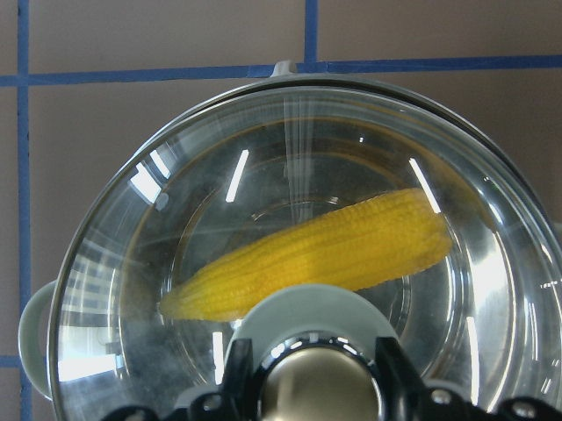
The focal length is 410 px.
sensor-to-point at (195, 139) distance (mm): 210
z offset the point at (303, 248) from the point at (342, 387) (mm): 102
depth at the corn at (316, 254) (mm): 230
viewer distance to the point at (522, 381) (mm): 199
